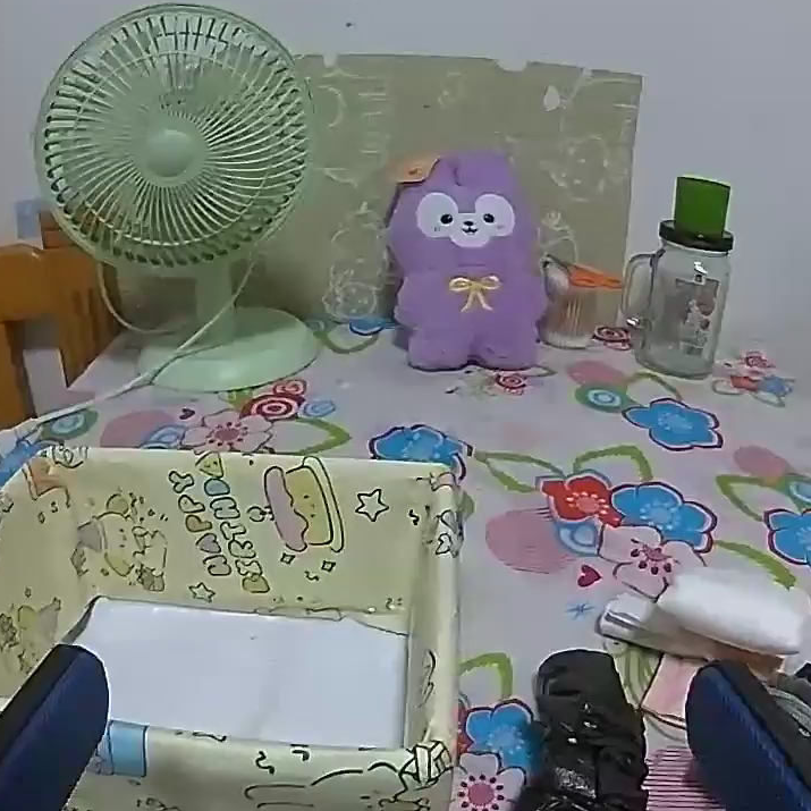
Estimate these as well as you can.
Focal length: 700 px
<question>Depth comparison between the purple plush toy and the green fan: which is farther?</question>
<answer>purple plush toy</answer>
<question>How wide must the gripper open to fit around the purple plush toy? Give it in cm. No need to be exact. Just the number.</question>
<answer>13</answer>
